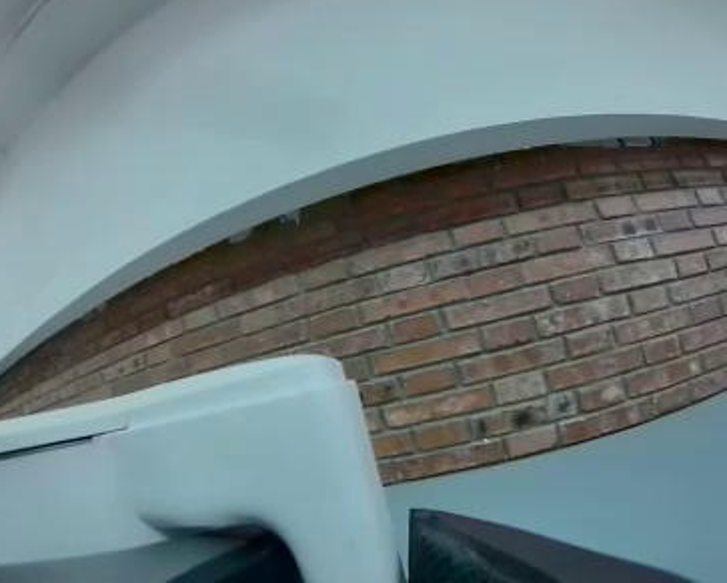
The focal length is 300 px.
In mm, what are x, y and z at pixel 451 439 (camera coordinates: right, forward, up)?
(183, 552, -298)

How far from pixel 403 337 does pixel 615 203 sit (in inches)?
23.81

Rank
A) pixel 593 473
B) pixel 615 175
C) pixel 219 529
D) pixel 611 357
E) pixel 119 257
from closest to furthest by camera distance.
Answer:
pixel 219 529 < pixel 593 473 < pixel 611 357 < pixel 615 175 < pixel 119 257

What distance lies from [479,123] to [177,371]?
0.93m

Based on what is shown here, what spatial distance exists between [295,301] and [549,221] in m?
0.61

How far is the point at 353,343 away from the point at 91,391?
94.9 centimetres

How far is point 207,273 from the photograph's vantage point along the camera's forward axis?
0.79 meters

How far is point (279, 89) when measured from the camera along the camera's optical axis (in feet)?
2.34

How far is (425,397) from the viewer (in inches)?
23.13

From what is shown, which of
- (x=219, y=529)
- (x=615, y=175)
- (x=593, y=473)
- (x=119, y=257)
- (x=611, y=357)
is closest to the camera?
(x=219, y=529)

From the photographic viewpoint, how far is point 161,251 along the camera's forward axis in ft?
2.30

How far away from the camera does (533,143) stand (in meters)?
0.62

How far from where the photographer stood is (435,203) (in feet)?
2.27

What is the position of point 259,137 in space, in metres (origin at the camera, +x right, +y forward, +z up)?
(-0.238, 0.683, 0.365)

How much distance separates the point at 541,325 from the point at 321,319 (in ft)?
1.57

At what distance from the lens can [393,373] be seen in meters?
0.61

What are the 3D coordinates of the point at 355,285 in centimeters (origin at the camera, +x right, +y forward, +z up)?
(-1.8, 68.4, 1.4)

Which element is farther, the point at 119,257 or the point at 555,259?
the point at 119,257

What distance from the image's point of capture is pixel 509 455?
1.695 ft

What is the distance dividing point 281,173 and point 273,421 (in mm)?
658

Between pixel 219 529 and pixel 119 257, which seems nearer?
pixel 219 529

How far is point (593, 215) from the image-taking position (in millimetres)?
608

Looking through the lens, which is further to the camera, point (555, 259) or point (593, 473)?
point (555, 259)
